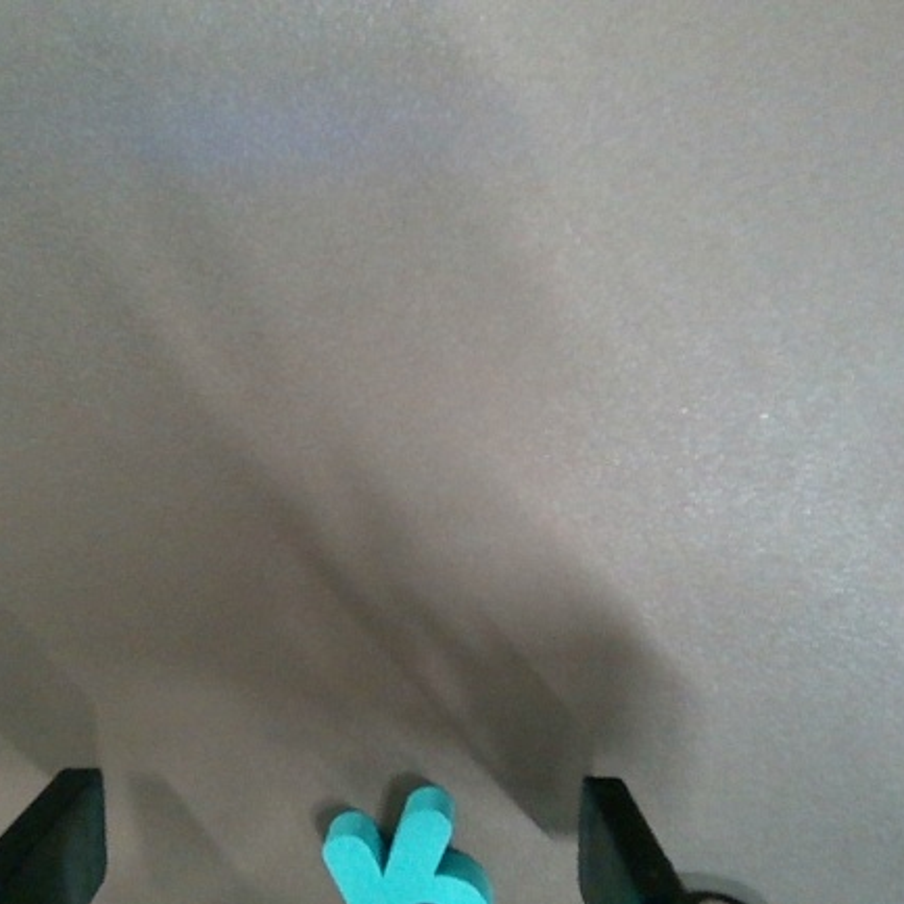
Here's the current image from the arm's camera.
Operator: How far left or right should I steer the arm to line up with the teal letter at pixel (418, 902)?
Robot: Right: 0.6 inches.
